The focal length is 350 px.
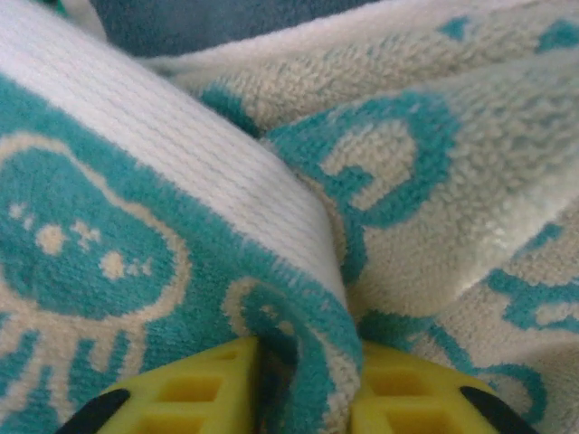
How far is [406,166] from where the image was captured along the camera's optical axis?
6.4 centimetres

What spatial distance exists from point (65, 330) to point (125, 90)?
0.06 metres

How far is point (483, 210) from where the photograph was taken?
0.212ft

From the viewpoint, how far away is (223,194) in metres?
0.07

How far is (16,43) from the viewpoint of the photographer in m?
0.06

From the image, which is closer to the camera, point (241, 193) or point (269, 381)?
point (241, 193)

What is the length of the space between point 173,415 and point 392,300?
0.05m

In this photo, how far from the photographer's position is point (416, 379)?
7.0 centimetres

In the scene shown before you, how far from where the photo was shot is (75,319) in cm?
9.0

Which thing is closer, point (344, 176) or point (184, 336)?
point (344, 176)

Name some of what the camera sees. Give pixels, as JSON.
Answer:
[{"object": "teal towel", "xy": [137, 227]}]

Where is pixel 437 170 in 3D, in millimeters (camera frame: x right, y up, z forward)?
(26, 8, 63)

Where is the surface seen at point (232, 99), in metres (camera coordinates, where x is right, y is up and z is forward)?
(-0.012, 0.025, 0.073)

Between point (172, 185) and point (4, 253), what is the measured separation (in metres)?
0.05

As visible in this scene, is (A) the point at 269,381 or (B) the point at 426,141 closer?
(B) the point at 426,141

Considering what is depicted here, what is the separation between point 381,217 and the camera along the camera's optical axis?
0.07 m

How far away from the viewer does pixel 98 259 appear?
8.5 cm
